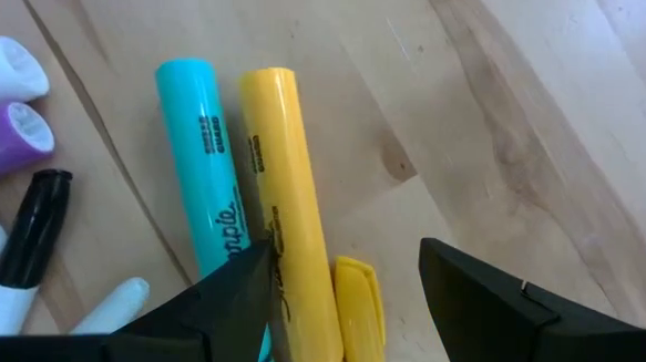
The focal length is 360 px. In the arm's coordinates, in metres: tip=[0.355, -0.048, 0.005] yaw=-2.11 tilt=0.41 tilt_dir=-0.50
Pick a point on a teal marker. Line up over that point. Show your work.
Teal marker: at (202, 166)
Spot straight below the gripper: (352, 255)
Error right in the picture: about -0.045 m
Error up in the picture: about 0.027 m
Picture right, in the arm's axes = (cos(yaw), sin(yaw)) = (cos(-2.11), sin(-2.11)) = (-0.513, -0.858)
Picture up, in the arm's axes = (-sin(yaw), cos(yaw)) = (0.858, -0.513)
Move = error right * picture right + error up * picture up = -0.045 * (-0.513, -0.858) + 0.027 * (0.858, -0.513) = (0.046, 0.025) m
New position = tip + move = (0.355, -0.048) + (0.046, 0.025) = (0.401, -0.023) m
Length of the move = sqrt(0.046^2 + 0.025^2) = 0.052 m
Already lined up (within 0.02 m)? 0.052 >= 0.02, so no
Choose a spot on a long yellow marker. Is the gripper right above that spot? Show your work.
Long yellow marker: at (279, 210)
Spot straight below the gripper: (352, 255)
Error right in the picture: about -0.022 m
Error up in the picture: about 0.014 m
Picture right, in the arm's axes = (cos(yaw), sin(yaw)) = (cos(-2.11), sin(-2.11)) = (-0.513, -0.858)
Picture up, in the arm's axes = (-sin(yaw), cos(yaw)) = (0.858, -0.513)
Move = error right * picture right + error up * picture up = -0.022 * (-0.513, -0.858) + 0.014 * (0.858, -0.513) = (0.023, 0.012) m
New position = tip + move = (0.355, -0.048) + (0.023, 0.012) = (0.378, -0.036) m
Length of the move = sqrt(0.023^2 + 0.012^2) = 0.026 m
Lined up (within 0.02 m)? 0.026 >= 0.02, so no
